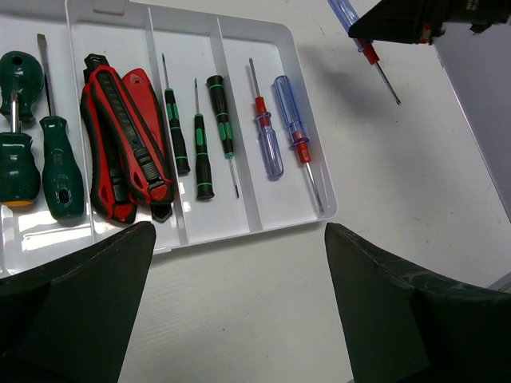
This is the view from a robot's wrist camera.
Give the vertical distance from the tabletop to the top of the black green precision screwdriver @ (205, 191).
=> 0.8 inches
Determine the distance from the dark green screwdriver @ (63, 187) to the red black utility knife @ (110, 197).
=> 1.5 inches
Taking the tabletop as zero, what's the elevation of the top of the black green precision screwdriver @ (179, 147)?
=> 0.8 inches
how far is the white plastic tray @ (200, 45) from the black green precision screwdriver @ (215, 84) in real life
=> 2.5 inches
